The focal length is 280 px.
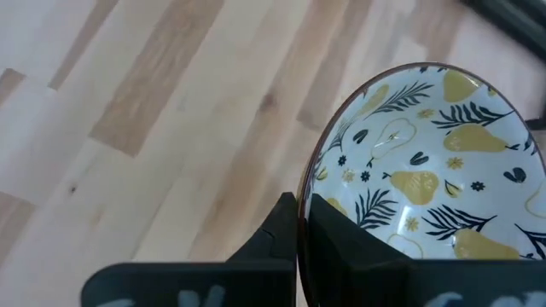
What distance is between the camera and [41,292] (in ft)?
0.785

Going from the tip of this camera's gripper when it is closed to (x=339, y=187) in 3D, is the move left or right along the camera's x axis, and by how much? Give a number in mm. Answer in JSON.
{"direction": "right", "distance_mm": 21}

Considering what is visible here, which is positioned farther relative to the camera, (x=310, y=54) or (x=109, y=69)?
(x=310, y=54)

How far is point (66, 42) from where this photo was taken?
265mm

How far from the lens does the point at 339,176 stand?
0.132 meters

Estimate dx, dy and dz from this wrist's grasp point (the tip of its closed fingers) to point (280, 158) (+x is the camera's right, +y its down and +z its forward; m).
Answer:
(-0.004, -0.015, 0.203)

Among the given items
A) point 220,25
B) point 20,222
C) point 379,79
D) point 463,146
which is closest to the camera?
point 379,79

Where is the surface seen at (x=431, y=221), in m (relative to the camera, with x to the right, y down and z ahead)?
(0.080, 0.034, 0.140)

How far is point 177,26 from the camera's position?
0.970 feet

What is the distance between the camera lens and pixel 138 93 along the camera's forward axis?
278mm

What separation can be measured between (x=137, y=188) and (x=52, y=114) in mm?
102

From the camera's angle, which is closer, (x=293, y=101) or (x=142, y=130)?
(x=142, y=130)

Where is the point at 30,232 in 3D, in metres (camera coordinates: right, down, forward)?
(-0.215, 0.068, 0.242)

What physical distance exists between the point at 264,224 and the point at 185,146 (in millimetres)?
227

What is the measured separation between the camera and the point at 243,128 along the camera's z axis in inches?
11.98

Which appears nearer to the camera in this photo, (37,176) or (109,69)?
(37,176)

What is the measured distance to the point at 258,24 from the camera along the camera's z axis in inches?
12.65

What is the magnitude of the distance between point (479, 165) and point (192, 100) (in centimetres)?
25.3

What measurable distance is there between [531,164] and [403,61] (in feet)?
0.963

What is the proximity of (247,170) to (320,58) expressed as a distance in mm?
164

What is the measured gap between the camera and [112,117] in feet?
0.884

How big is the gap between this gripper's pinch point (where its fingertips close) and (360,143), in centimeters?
4.5

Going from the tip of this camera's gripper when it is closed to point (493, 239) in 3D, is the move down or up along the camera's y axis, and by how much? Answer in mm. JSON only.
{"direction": "down", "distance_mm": 21}

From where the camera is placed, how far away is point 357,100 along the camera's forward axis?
0.105m

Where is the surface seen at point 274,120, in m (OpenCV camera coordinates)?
(0.000, -0.039, 0.315)

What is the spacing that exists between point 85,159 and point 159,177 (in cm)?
6.9

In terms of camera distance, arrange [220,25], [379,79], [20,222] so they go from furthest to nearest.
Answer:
[220,25] → [20,222] → [379,79]
